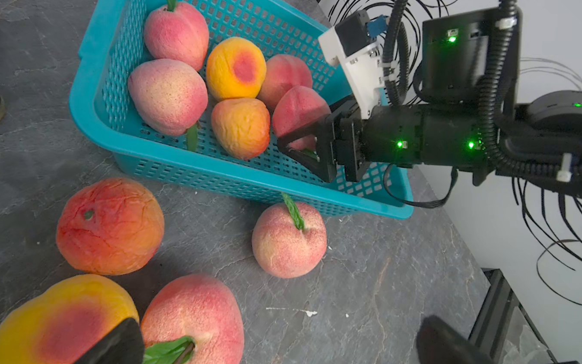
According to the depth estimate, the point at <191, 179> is 11.1 inches from the camera.
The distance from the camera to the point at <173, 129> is 11.1 inches.
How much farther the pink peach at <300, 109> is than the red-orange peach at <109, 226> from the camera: 5.1 inches.
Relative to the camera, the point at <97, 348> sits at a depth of 3.1 inches.
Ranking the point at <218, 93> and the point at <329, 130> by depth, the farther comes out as the point at <218, 93>.
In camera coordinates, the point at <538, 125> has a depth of 8.7 inches.
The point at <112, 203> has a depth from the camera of 8.0 inches.
